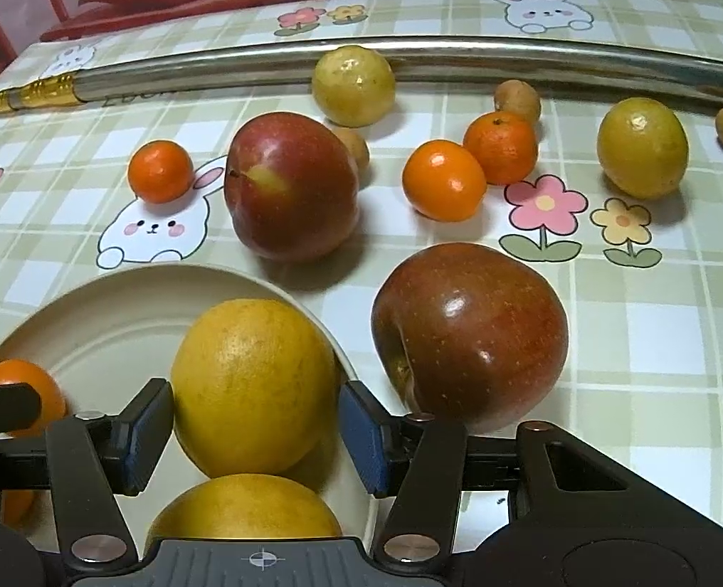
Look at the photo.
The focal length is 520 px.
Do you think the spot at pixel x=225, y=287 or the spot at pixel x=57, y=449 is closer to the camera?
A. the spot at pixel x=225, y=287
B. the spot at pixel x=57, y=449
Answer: B
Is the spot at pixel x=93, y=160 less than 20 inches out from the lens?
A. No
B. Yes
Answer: B
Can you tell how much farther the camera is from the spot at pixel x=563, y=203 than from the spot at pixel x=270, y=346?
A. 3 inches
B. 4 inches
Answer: B
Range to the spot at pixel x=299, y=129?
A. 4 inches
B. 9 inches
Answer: B
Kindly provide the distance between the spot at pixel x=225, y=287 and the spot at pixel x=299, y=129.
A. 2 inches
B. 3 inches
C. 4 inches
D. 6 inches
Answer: B
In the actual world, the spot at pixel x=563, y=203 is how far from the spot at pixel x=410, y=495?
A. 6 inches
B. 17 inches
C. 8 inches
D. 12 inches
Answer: C
